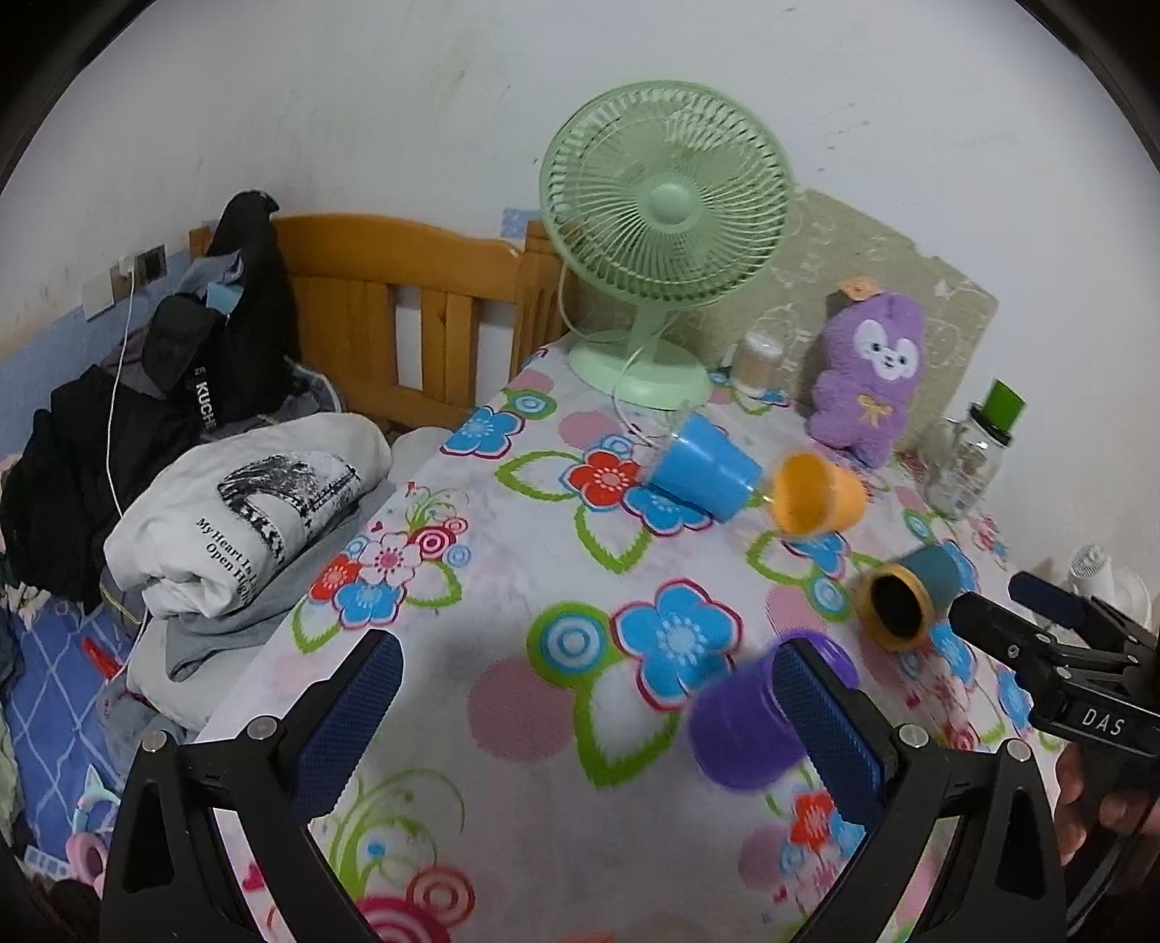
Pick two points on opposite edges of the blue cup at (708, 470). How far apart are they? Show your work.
True span ≈ 5.8 cm
Opposite edges: (689, 504), (727, 438)
Span in pixels = sqrt((727 - 689)^2 + (504 - 438)^2) = 76 px
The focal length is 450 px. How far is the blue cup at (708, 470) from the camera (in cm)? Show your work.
Distance from the camera = focal length * true span / span in pixels = 450 * 5.8 / 76 = 34.3 cm
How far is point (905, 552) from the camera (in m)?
0.365
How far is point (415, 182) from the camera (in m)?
0.500
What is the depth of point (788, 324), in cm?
50.7
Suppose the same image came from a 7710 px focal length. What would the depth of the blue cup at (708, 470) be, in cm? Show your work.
Distance from the camera = focal length * true span / span in pixels = 7710 * 5.8 / 76 = 588.4 cm
